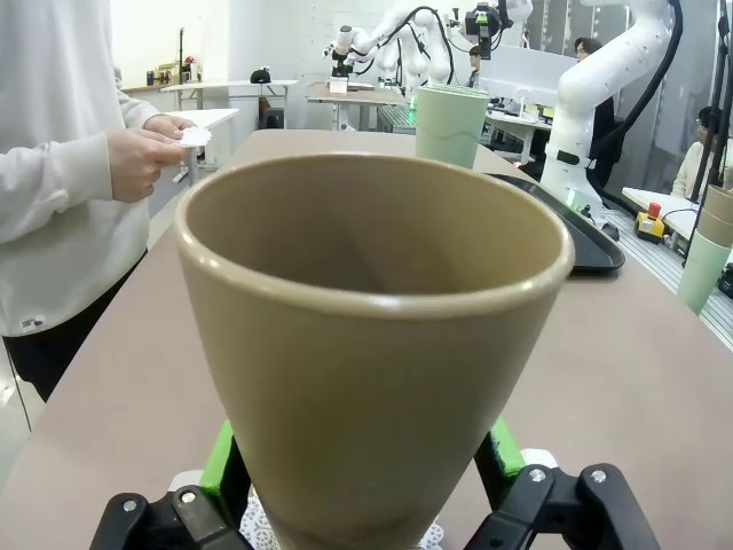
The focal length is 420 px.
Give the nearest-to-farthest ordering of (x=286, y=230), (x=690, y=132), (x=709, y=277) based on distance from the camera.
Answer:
(x=286, y=230) → (x=709, y=277) → (x=690, y=132)

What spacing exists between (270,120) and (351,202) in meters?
5.330

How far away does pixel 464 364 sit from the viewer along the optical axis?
6.1cm

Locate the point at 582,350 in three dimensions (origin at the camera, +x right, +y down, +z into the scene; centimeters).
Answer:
(17.7, 5.6, 30.5)

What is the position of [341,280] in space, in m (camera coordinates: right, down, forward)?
(-0.007, 0.000, 0.127)

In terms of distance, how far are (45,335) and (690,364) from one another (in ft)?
2.388

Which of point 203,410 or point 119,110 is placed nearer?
point 203,410

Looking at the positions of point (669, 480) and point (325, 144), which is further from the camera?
point (325, 144)

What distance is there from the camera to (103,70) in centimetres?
43.4

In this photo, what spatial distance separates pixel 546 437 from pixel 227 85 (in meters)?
3.637

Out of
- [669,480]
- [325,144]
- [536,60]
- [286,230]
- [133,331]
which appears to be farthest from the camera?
[536,60]

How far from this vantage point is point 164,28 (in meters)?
3.461

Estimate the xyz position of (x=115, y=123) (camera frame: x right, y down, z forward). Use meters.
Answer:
(-0.345, -0.217, 0.469)

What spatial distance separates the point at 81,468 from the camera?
176 mm

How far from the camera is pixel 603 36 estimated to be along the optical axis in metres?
3.329

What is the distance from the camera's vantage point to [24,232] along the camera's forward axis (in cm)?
33.9

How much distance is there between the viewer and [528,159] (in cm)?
264.8

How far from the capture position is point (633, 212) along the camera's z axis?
1.032m

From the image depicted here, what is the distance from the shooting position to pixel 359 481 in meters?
0.077

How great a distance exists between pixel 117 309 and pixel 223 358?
303mm

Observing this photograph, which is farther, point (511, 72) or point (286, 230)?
point (511, 72)

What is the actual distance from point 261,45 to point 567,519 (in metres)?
5.008
